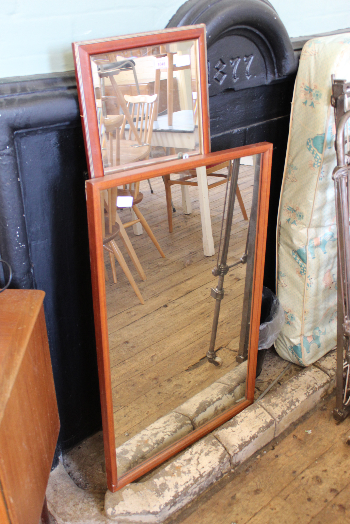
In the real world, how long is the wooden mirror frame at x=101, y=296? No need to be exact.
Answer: It's about 0.9 m long.
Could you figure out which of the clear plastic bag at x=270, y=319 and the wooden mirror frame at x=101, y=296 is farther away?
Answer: The clear plastic bag sits farther back.
